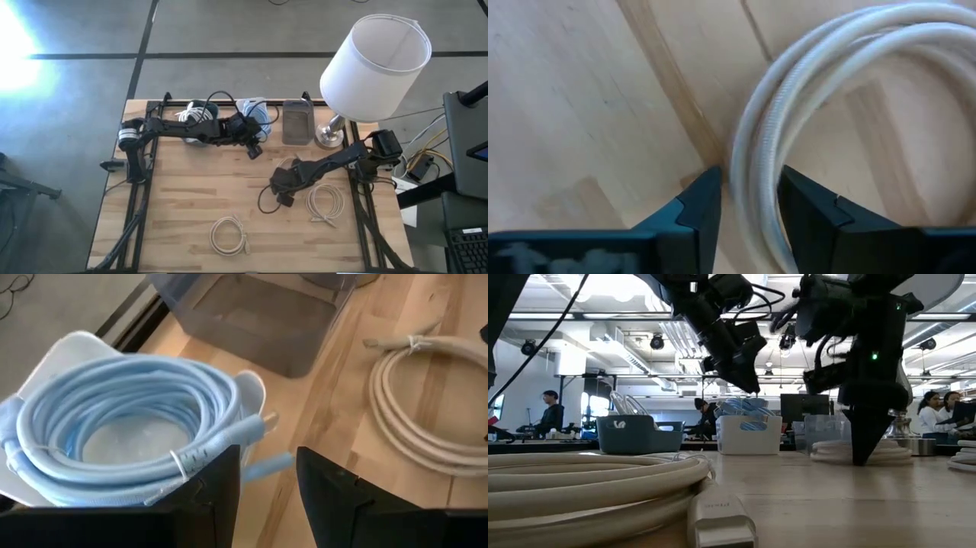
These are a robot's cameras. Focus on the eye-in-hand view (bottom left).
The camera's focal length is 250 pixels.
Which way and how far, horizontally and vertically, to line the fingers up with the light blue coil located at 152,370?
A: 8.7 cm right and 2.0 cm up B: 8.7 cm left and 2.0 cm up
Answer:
B
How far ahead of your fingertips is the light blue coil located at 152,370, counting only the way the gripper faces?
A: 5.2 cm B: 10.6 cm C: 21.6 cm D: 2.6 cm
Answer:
B
